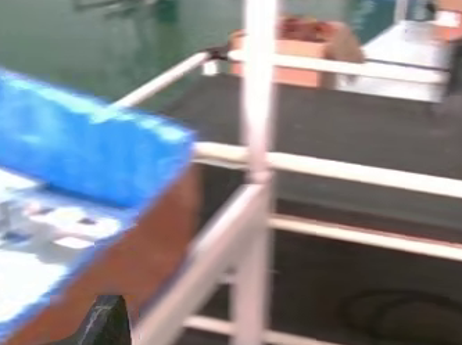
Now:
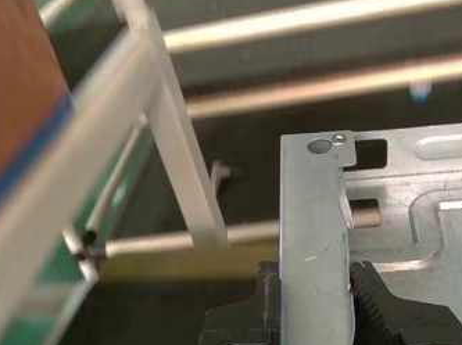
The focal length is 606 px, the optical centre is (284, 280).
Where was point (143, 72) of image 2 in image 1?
[249, 228]
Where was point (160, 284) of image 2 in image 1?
out of view
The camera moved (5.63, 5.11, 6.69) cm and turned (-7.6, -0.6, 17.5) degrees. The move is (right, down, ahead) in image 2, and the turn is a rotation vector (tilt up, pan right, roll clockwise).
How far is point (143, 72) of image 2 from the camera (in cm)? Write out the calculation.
Match in image 1: (249, 228)
Lens distortion: small
Without the rotation = (249, 228) rotated by (7.6, 0.6, -17.5) degrees = (228, 159)
Disparity in y = 159 - 72 = 87 px
Pixels from centre = 159 - 280 = -121 px
Depth = (focal length × move down - pixels from centre × move ahead) / disparity = (606 × 5.11 - (-121) × 6.69) / 87 = (3096.66 - (-809.49)) / 87 = 3906.15 / 87 = 44.9 cm
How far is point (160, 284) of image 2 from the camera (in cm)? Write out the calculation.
Match in image 1: out of view, so can't triangulate
Estimated depth ≈ 53.1 cm
